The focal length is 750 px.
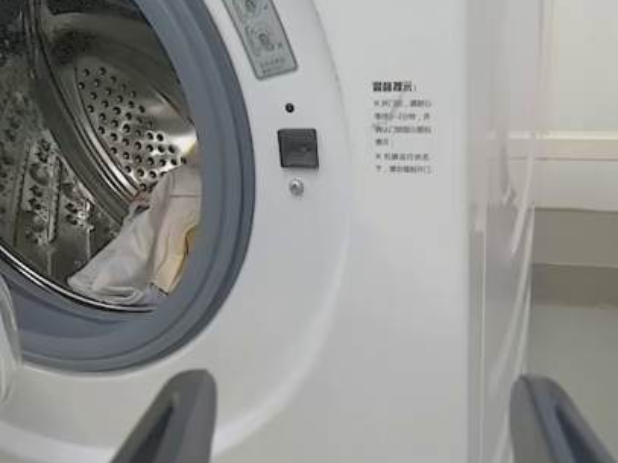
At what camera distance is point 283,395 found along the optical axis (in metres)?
0.438

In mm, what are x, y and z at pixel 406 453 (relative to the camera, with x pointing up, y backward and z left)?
(-128, -419, -56)

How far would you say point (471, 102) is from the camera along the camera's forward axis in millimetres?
339

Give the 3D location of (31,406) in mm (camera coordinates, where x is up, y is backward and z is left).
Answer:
(-126, -534, 198)

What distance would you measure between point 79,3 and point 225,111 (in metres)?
0.390

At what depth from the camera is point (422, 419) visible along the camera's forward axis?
1.334 feet

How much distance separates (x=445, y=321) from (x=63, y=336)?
0.913ft

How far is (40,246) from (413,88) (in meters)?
0.419

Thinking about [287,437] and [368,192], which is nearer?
[368,192]

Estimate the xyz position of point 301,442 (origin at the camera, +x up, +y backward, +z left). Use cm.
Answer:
(-12.7, -44.2, 0.4)

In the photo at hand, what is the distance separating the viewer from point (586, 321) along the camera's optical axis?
1078mm

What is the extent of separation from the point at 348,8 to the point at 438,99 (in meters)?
0.057

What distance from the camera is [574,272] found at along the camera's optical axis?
109.0 centimetres

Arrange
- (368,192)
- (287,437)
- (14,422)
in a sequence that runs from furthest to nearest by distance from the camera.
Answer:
(14,422) → (287,437) → (368,192)

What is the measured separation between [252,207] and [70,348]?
187 mm

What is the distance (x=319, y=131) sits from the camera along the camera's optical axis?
14.91 inches

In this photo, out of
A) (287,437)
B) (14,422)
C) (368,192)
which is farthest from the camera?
(14,422)

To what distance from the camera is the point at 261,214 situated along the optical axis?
41.1 cm

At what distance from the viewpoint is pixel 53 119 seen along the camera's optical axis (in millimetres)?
749

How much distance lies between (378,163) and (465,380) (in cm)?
12.7

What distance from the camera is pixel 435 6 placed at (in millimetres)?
323
